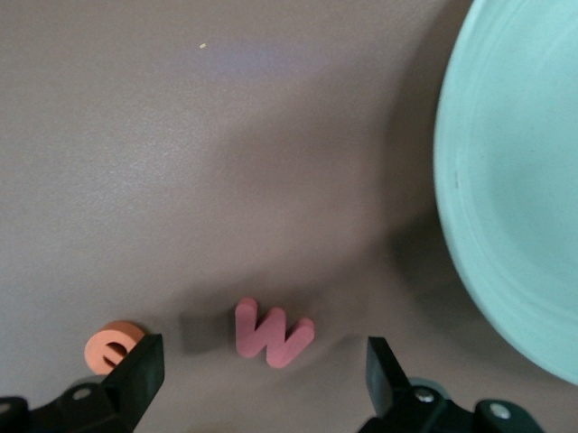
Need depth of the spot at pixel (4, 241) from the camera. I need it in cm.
Roughly 15.1 centimetres
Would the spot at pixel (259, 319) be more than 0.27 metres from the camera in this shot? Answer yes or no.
No
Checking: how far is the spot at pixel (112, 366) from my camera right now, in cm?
Roughly 15.6 centimetres
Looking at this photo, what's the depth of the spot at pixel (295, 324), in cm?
Roughly 15.6 centimetres
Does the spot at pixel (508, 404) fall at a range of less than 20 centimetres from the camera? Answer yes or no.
Yes
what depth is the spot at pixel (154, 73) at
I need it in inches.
Roughly 5.4 inches
